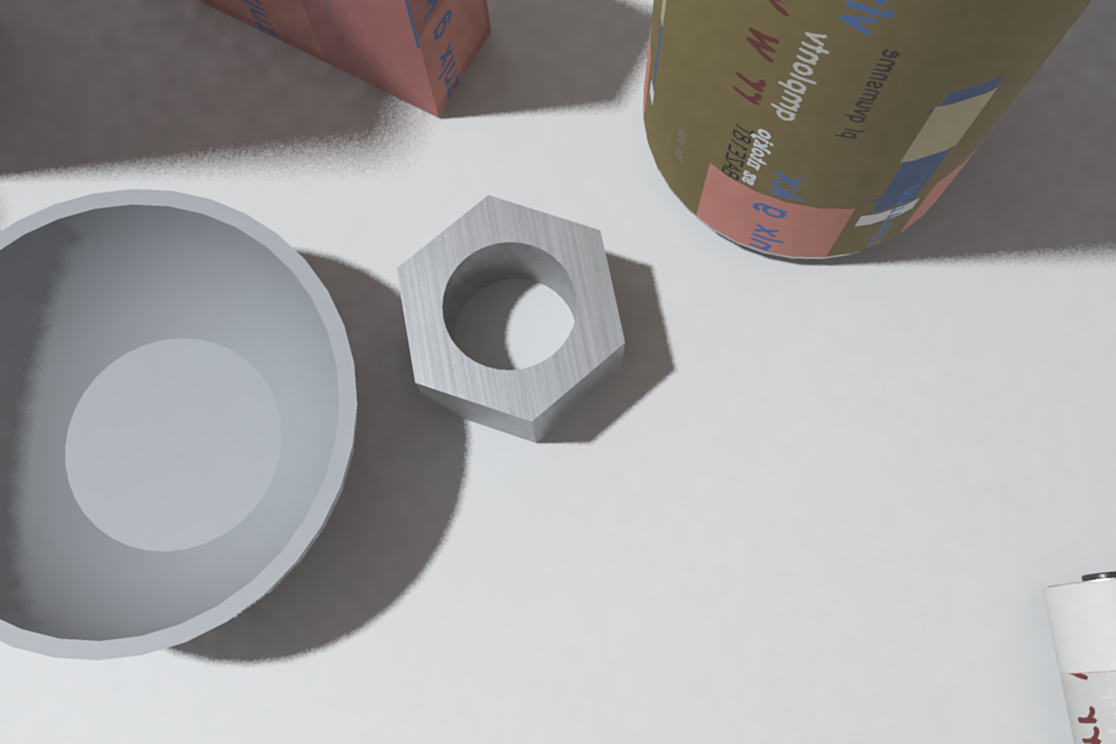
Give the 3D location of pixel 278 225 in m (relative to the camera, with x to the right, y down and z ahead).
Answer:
(-0.058, -0.030, 0.229)

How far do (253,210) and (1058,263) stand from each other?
16.5 cm

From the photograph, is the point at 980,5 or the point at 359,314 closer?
the point at 980,5

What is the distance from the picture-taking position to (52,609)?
0.19m

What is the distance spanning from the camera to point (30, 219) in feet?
0.65

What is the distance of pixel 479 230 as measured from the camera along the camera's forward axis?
0.676 ft

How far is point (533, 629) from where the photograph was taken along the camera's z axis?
208 millimetres

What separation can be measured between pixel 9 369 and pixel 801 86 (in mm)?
152

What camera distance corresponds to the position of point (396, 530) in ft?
0.70

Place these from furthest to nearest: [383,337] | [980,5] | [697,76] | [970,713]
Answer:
[383,337]
[970,713]
[697,76]
[980,5]

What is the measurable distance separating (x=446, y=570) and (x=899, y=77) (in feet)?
0.39

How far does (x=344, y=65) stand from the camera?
23.4cm

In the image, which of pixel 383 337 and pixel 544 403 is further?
pixel 383 337

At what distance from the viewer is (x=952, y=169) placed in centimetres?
19.6

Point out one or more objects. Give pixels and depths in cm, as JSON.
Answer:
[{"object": "nut", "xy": [484, 262], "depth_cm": 21.2}]

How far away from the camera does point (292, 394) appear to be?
21.3 cm

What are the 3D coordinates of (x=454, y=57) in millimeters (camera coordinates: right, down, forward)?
(-21, -64, 226)
